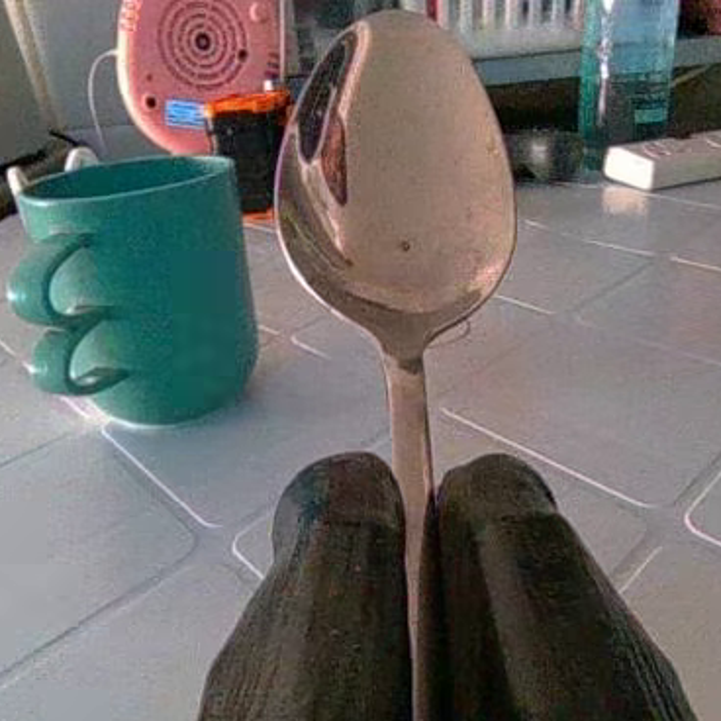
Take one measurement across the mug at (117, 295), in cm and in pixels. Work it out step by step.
True size ≈ 8.5 cm
Edge pixels: (11, 308), (249, 280)
Size in pixels = √((249 − 11)² + (308 − 280)²) = 240 px
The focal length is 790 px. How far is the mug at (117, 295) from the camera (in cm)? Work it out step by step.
Depth = focal length × true size ÷ size in pixels = 790 × 8.5 ÷ 240 = 28.0 cm
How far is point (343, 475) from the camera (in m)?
0.091
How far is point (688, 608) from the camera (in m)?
0.200
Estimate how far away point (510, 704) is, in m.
0.061
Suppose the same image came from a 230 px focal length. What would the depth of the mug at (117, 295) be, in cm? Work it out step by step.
Depth = focal length × true size ÷ size in pixels = 230 × 8.5 ÷ 240 = 8.1 cm
